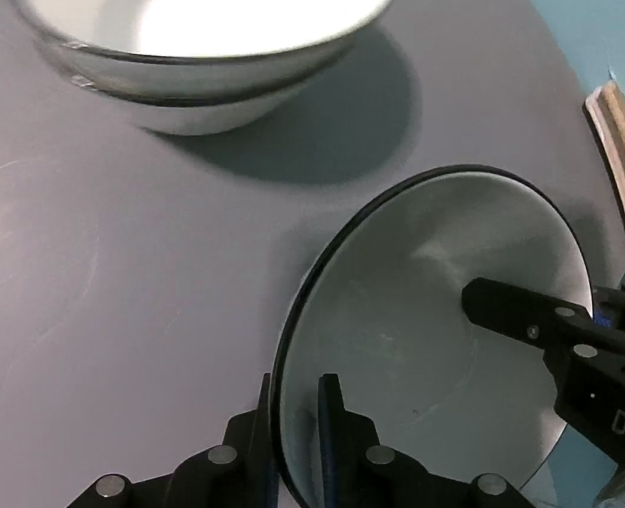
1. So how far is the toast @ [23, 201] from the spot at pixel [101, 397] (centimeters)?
Not in this picture
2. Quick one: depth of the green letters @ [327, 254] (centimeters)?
Not in view
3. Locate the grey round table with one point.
[73, 276]
